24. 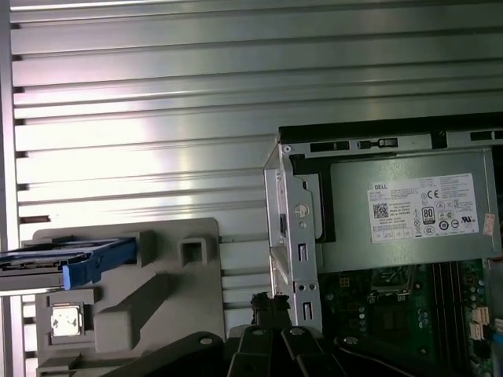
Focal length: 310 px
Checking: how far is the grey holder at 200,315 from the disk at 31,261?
My estimate is 7.8 inches.

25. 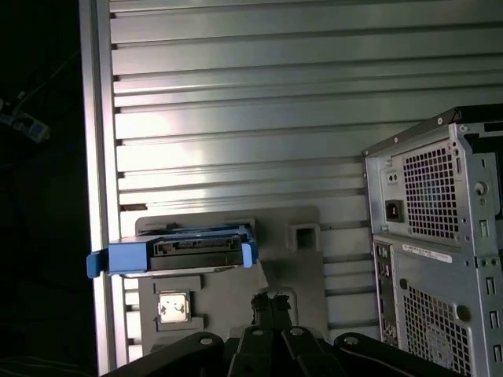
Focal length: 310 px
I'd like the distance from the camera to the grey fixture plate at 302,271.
Estimated at 14.5 inches.

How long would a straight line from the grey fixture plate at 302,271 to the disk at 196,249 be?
approx 7.4 inches

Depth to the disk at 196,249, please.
About 8.6 inches.

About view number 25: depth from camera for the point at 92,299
That's 46.0 inches.

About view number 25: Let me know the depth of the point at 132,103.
I'd say 14.8 inches.

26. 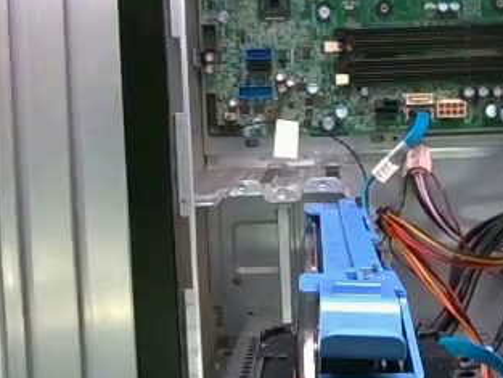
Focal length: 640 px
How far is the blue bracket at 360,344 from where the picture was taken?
5.2 inches from the camera.

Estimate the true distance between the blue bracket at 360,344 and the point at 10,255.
Just about 15.2 inches.

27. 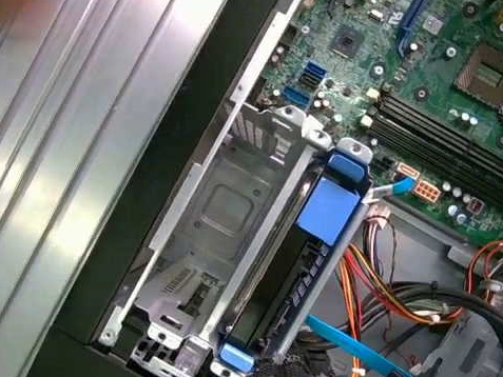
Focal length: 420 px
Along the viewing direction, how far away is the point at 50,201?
About 14.0 inches from the camera.

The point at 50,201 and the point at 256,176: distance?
The distance is about 7.1 inches.

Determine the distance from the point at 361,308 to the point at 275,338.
Just about 4.2 inches.

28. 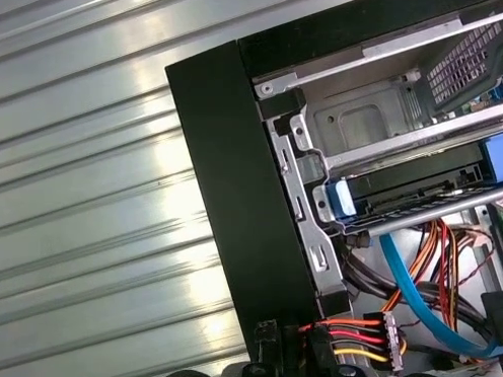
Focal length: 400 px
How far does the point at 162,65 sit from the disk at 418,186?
Around 10.4 inches.

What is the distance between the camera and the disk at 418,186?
I'd say 7.4 inches.

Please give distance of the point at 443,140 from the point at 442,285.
Roughly 4.6 inches.

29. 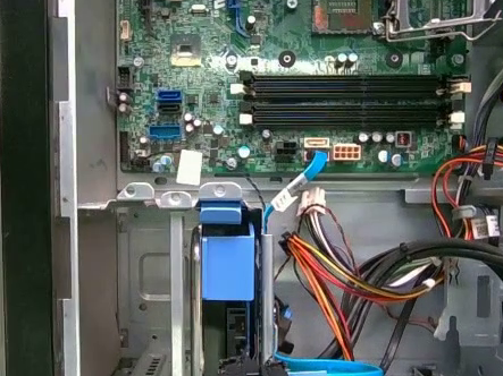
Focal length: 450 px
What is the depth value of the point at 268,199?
Approximately 13.1 inches.

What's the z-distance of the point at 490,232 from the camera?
Looks like 11.2 inches.

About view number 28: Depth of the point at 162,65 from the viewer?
Roughly 14.4 inches.

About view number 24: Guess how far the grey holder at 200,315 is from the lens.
Its depth is about 14.3 inches.

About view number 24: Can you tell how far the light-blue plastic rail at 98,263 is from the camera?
Around 9.6 inches.

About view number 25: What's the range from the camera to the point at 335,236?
It's 14.8 inches away.

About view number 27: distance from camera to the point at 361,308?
11.4 inches or so.

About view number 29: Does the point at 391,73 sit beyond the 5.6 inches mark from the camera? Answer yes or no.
yes

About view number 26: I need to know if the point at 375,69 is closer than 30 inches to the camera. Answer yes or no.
yes

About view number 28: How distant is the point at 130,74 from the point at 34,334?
Roughly 10.1 inches.

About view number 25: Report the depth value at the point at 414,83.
Estimated at 15.1 inches.

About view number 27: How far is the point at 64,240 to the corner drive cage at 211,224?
I get 5.1 inches.

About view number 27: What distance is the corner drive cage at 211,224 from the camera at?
That's 13.8 inches.

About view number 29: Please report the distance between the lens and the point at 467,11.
It's roughly 12.6 inches from the lens.

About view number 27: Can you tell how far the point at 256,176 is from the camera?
13.8 inches or so.

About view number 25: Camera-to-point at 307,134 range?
15.0 inches, roughly.

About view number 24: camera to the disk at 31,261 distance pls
I'd say 8.7 inches.

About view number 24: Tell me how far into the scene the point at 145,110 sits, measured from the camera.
I'd estimate 14.9 inches.

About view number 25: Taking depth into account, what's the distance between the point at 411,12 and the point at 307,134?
My estimate is 8.1 inches.

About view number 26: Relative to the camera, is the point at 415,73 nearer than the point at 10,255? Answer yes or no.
yes

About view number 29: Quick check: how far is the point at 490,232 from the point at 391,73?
Just about 5.0 inches.

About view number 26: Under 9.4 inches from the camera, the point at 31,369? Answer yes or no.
no

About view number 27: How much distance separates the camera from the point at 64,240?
Approximately 14.0 inches.

